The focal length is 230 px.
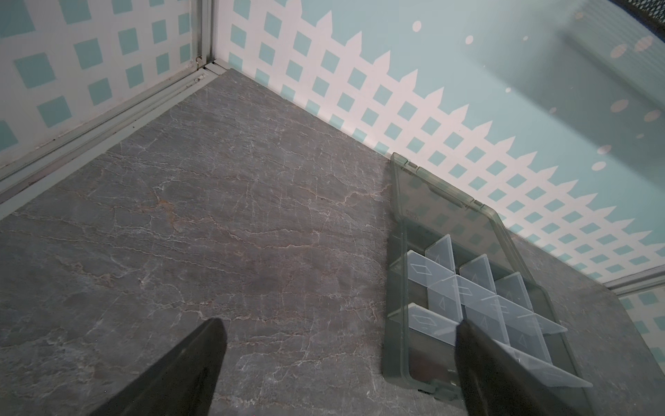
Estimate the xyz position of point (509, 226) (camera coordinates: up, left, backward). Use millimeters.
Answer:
(-63, -461, -619)

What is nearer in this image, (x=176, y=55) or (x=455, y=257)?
(x=455, y=257)

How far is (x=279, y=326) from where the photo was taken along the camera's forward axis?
241 millimetres

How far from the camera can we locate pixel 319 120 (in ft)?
1.59

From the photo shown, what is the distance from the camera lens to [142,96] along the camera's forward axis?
0.39 meters

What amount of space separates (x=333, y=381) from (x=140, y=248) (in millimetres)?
228

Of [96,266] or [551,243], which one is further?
[551,243]

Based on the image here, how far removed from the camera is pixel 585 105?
417mm

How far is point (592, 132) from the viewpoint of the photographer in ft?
1.45

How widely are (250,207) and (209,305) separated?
0.388 ft

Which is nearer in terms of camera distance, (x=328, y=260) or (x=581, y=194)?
(x=328, y=260)

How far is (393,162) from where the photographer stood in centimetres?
49.3

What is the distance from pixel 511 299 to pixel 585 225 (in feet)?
1.30

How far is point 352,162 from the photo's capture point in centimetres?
45.2

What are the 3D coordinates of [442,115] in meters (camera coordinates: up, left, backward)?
(0.164, -0.216, -0.476)

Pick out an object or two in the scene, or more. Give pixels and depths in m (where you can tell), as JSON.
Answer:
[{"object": "rails", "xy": [108, 122]}, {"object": "open lid", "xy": [442, 208], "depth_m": 0.494}]

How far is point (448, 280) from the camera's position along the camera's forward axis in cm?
31.4

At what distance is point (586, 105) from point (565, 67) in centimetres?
8.6
